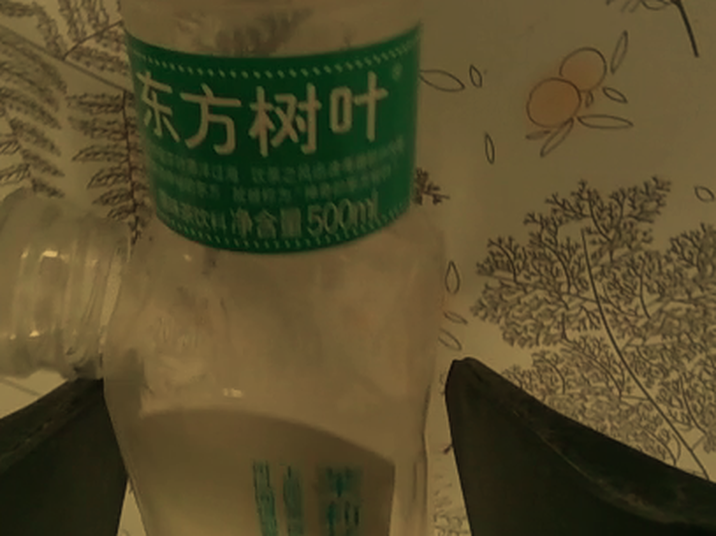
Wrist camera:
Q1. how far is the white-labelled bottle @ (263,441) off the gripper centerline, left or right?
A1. Left 0.003 m.

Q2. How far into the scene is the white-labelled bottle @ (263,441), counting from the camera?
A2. 0.100 m.

